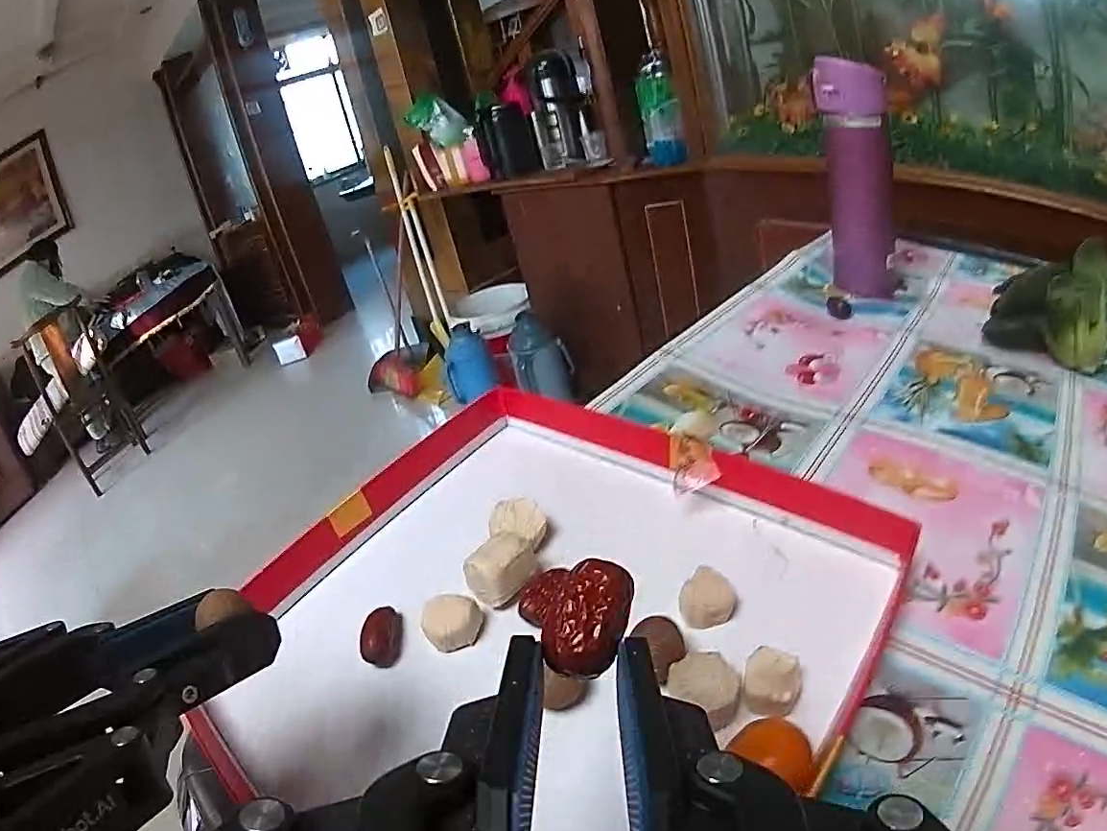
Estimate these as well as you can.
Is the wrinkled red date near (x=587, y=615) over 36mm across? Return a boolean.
False
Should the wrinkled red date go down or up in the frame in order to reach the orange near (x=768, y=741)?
down
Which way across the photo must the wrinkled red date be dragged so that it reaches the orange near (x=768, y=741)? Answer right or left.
right
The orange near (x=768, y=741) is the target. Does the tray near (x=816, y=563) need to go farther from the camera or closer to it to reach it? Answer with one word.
closer
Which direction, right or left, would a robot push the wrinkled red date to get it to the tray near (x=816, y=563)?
right
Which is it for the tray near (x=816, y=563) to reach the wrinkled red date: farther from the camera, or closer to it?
closer
